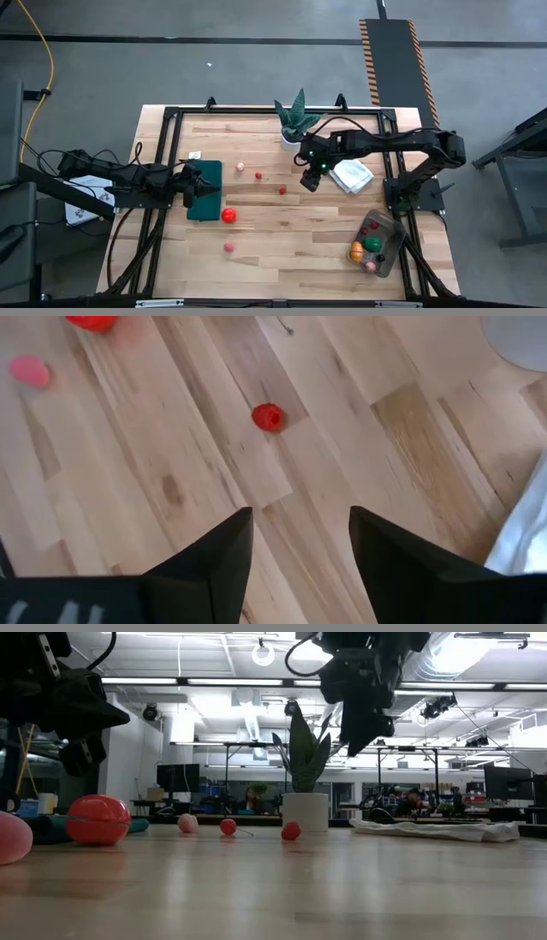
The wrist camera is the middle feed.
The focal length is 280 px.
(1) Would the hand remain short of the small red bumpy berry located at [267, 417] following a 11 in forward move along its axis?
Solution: no
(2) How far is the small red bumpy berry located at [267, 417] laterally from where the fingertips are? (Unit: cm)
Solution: Maybe 2.1 cm left.
